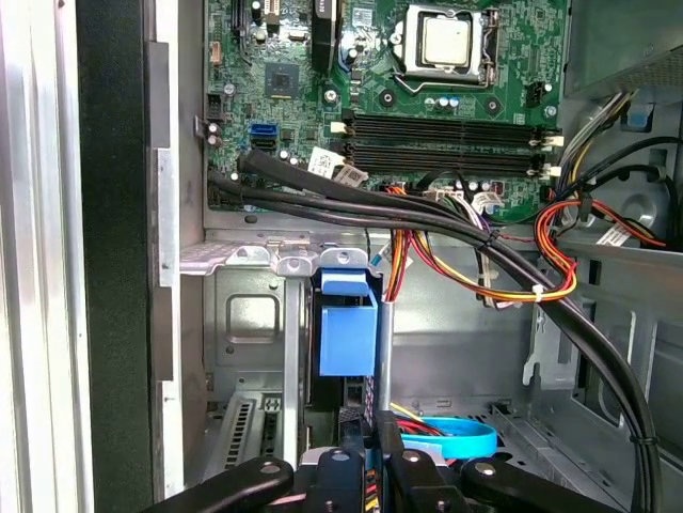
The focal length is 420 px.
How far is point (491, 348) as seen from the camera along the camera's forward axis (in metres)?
0.335

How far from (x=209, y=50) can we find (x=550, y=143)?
0.772 feet

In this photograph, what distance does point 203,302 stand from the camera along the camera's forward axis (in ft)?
0.989

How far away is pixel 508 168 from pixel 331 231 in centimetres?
13.3

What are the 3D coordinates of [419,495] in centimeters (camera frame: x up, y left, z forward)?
(-4.8, -1.6, 8.6)

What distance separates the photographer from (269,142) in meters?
0.275

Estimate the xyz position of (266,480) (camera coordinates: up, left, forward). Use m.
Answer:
(-0.052, 0.018, 0.100)

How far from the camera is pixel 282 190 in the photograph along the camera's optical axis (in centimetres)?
24.4

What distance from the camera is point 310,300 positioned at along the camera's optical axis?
6.31 inches

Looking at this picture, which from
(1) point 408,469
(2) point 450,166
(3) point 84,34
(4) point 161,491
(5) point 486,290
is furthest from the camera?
(2) point 450,166

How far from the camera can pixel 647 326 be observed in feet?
0.729

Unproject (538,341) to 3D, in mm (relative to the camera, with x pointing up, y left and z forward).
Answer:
(-52, -128, 274)

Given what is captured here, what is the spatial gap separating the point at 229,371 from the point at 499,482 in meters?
0.246

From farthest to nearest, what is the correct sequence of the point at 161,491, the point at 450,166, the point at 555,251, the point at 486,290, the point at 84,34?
1. the point at 450,166
2. the point at 555,251
3. the point at 486,290
4. the point at 161,491
5. the point at 84,34

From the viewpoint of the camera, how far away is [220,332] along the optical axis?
1.006ft

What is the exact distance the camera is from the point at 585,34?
0.955 ft

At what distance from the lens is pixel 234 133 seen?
278 mm

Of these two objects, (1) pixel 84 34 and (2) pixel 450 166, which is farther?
(2) pixel 450 166

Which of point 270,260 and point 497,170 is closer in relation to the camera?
point 270,260

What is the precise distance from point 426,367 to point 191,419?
177mm

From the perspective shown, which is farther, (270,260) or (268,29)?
(268,29)

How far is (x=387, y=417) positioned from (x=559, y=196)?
0.228 metres

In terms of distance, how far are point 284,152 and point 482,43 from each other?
0.515 ft
